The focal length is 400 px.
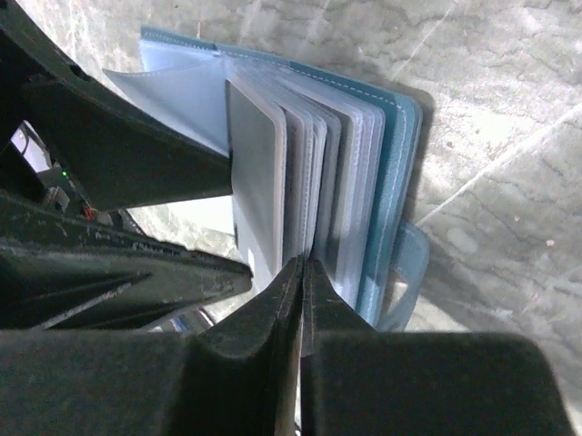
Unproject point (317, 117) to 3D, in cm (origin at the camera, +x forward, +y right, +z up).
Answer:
(11.8, 0.8, 3.0)

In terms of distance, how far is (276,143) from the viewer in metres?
0.122

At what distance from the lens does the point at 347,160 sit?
12.2cm

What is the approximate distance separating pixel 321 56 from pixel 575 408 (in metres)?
0.138

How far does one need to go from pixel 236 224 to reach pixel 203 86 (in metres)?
0.064

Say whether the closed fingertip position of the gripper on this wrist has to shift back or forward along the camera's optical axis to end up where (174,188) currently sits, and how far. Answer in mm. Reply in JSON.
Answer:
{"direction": "forward", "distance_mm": 36}

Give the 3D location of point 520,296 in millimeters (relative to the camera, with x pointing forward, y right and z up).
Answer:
(112, 68, -23)

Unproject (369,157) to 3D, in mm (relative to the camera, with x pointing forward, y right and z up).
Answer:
(121, 25, 19)

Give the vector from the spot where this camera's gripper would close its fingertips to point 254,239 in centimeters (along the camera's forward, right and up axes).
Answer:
(1.9, -2.0, 0.9)

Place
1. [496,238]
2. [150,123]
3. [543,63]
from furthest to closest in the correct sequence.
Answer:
[150,123], [496,238], [543,63]

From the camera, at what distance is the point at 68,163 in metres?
0.170

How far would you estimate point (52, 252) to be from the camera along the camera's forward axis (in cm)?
11.3

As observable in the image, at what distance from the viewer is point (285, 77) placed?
0.469 feet

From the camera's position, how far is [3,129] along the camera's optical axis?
150 mm

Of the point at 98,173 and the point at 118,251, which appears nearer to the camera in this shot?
the point at 118,251

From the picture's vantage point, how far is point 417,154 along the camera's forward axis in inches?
4.79

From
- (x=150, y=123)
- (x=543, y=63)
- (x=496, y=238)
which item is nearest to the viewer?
(x=543, y=63)

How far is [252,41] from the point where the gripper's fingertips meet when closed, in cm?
9.4

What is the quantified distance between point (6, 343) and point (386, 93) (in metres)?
0.110

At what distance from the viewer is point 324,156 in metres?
0.124

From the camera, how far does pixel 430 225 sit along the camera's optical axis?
5.02 inches

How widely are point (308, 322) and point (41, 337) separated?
58mm

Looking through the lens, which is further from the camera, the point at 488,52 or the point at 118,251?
the point at 118,251

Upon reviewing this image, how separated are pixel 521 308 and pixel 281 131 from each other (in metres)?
0.090

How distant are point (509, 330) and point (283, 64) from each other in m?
0.123

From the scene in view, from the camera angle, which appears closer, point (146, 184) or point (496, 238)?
point (496, 238)

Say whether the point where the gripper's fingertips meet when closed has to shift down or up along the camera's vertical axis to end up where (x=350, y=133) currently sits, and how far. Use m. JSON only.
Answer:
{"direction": "up", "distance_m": 0.043}
